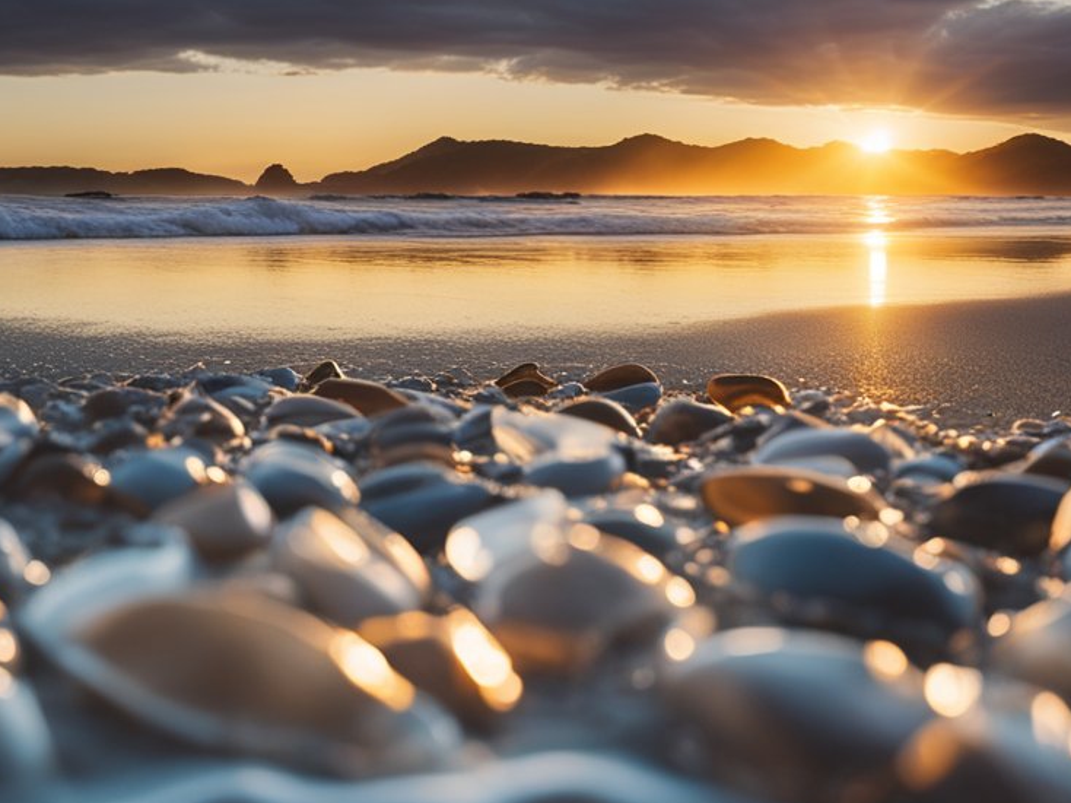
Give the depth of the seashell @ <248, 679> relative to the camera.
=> 200 millimetres.
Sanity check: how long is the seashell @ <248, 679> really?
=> 64 millimetres.
